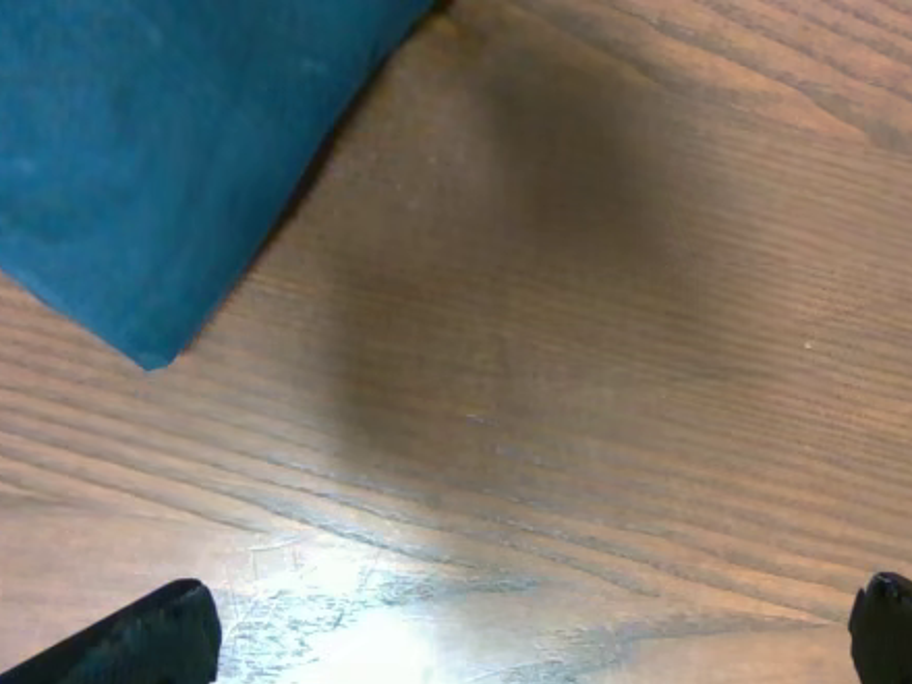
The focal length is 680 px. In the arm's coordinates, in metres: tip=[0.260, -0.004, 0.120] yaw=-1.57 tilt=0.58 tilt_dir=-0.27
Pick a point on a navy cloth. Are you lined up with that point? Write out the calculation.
Navy cloth: at (102, 127)
Where the gripper would land: (467, 513)
Error right in the image ~ -0.095 m
Error up in the image ~ 0.099 m
Image right, in the arm's axes = (cos(yaw), sin(yaw)) = (cos(-1.57), sin(-1.57)) = (0.001, -1.000)
Image up, in the arm's axes = (-sin(yaw), cos(yaw)) = (1.000, 0.001)
Move = error right * image right + error up * image up = -0.095 * (0.001, -1.000) + 0.099 * (1.000, 0.001) = (0.099, 0.095) m
Goal = tip + move = (0.260, -0.004) + (0.099, 0.095) = (0.359, 0.091) m
Length of the move = sqrt(0.099**2 + 0.095**2) = 0.137 m
Lined up (within 0.02 m)? 0.137 >= 0.02, so no
